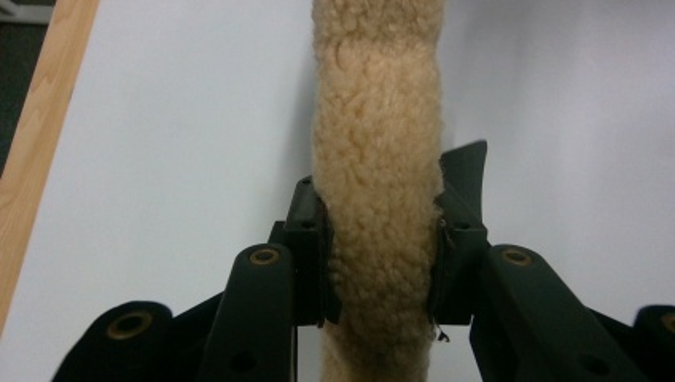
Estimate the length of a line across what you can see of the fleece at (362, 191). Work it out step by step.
True size ≈ 3.0 cm
Opposite edges: (317, 191), (440, 191)
Size in the image = 440 − 317 = 123 px
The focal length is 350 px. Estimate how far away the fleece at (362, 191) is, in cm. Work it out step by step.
Distance = focal length × true size ÷ size in the image = 350 × 3.0 ÷ 123 = 8.5 cm
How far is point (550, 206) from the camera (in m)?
0.20
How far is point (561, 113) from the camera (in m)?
0.21
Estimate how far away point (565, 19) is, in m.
0.22
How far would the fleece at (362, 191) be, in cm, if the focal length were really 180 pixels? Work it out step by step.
Distance = focal length × true size ÷ size in the image = 180 × 3.0 ÷ 123 = 4.4 cm
